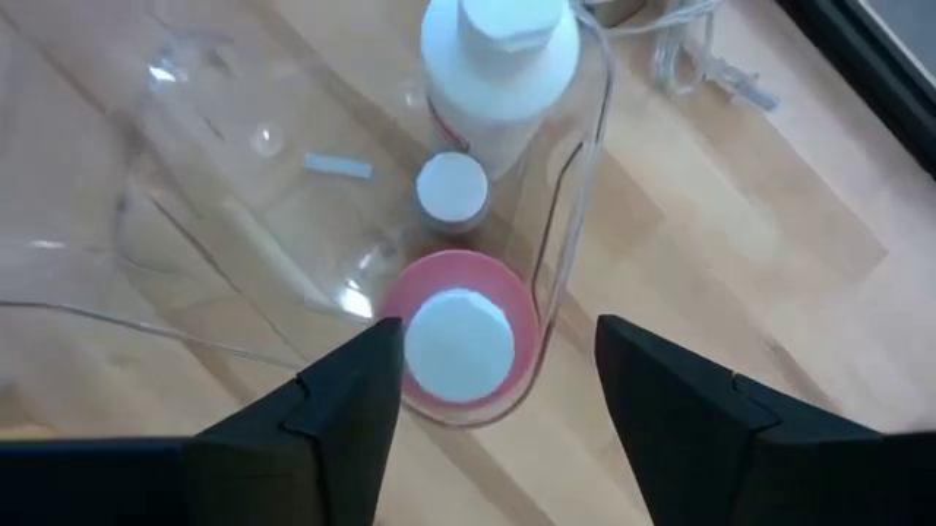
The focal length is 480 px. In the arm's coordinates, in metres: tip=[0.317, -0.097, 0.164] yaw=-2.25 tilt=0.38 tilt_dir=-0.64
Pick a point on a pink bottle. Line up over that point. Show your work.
Pink bottle: pixel (457, 339)
Spot straight below the gripper: (509, 336)
Offset right in the picture: about -0.013 m
Offset up in the picture: about 0.000 m
Picture right, in the arm's axes = (cos(yaw), sin(yaw)) = (cos(-2.25), sin(-2.25)) = (-0.628, -0.778)
Picture up, in the arm's axes = (-sin(yaw), cos(yaw)) = (0.778, -0.628)
Move = offset right * picture right + offset up * picture up = -0.013 * (-0.628, -0.778) + 0.000 * (0.778, -0.628) = (0.008, 0.010) m
Goal = tip + move = (0.317, -0.097) + (0.008, 0.010) = (0.325, -0.087) m
Length of the move = sqrt(0.008^2 + 0.010^2) = 0.013 m
Lined up already (within 0.02 m)? 0.013 < 0.02, so yes
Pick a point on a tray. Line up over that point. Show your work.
Tray: pixel (174, 174)
Spot straight below the gripper: (509, 336)
Offset right in the picture: about -0.184 m
Offset up in the picture: about 0.072 m
Picture right, in the arm's axes = (cos(yaw), sin(yaw)) = (cos(-2.25), sin(-2.25)) = (-0.628, -0.778)
Picture up, in the arm's axes = (-sin(yaw), cos(yaw)) = (0.778, -0.628)
Move = offset right * picture right + offset up * picture up = -0.184 * (-0.628, -0.778) + 0.072 * (0.778, -0.628) = (0.172, 0.098) m
Goal = tip + move = (0.317, -0.097) + (0.172, 0.098) = (0.489, 0.001) m
Length of the move = sqrt(0.172^2 + 0.098^2) = 0.198 m
Lined up already (within 0.02 m)? 0.198 >= 0.02, so no
